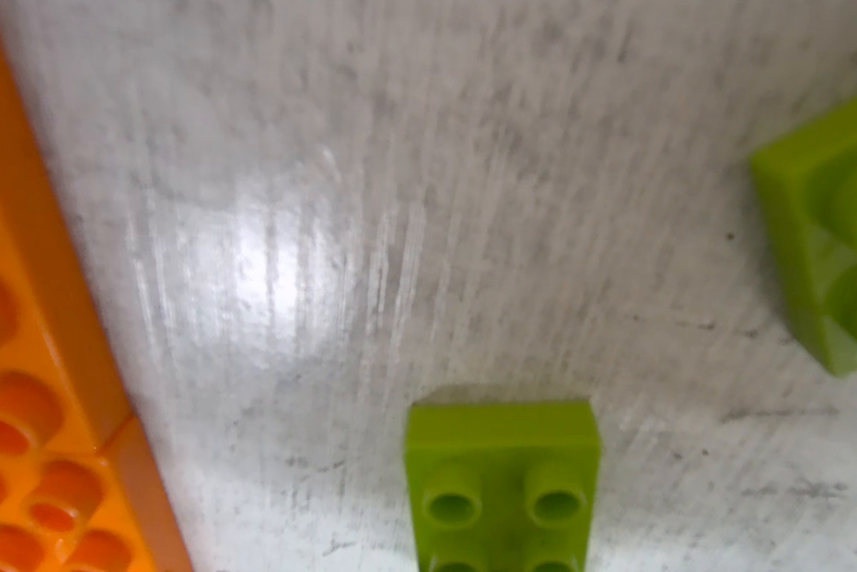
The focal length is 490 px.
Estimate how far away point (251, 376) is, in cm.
8.6
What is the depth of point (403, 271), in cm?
7.7
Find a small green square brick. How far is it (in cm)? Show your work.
Location: (499, 463)
Edges: (416, 546), (587, 541)
Size in pixels = sqrt((587 - 416)**2 + (546 - 541)**2) = 171 px
True size ~ 3.1 cm
Depth = focal length * true size / size in pixels = 490 * 3.1 / 171 = 8.9 cm
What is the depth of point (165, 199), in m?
0.070
